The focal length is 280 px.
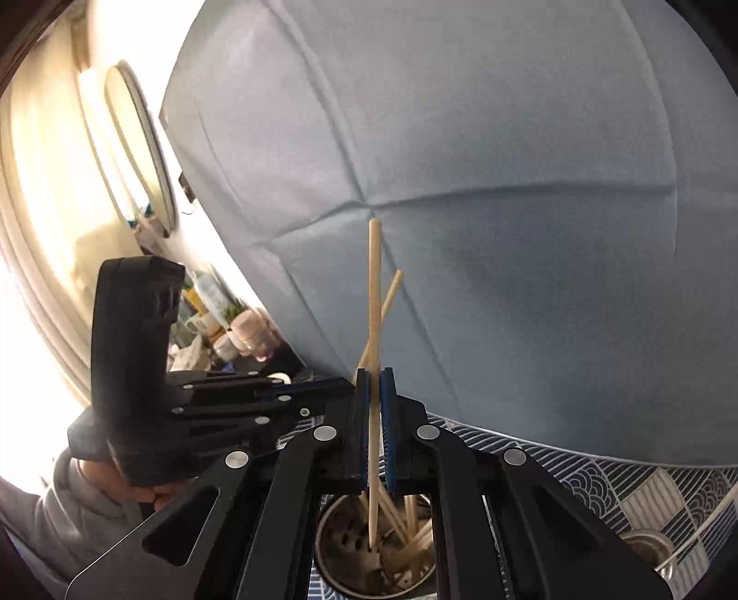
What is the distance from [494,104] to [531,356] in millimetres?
180

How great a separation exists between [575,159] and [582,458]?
12.69 inches

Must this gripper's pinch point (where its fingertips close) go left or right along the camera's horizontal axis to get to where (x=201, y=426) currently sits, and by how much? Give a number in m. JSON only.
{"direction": "left", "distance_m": 0.080}

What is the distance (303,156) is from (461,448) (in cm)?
22.8

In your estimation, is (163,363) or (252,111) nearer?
(163,363)

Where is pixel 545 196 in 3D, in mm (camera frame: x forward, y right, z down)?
(120, 93, -58)

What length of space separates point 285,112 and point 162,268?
159mm

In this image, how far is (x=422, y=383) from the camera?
1.108 feet

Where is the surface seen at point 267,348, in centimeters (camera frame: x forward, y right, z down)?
(57.4, -21.5, 8.9)

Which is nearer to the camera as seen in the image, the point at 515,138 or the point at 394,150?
the point at 515,138

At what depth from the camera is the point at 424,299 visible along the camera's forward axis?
233 millimetres

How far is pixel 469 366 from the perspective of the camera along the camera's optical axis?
0.254 metres

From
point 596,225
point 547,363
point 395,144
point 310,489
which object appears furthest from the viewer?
point 547,363

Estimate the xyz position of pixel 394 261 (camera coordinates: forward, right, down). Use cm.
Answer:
(22.4, 2.1, -3.6)

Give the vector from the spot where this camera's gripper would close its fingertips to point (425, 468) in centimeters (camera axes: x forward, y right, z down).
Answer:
(-6.0, 1.5, 0.9)

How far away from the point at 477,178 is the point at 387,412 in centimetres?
12.9

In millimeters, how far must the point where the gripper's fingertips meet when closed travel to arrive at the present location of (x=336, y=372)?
387

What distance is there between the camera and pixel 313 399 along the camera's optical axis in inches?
6.21

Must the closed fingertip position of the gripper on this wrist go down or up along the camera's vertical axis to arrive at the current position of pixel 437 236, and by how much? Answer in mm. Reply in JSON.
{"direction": "up", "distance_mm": 84}

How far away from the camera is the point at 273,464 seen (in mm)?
70

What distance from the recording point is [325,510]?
0.179m

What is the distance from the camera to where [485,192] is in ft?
0.463

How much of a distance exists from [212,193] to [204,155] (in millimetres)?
68

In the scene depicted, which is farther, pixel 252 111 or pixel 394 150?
pixel 252 111

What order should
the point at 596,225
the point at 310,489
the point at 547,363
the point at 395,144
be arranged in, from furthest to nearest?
the point at 547,363, the point at 395,144, the point at 596,225, the point at 310,489

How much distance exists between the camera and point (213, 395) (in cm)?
16.1

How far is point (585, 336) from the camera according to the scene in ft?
0.496
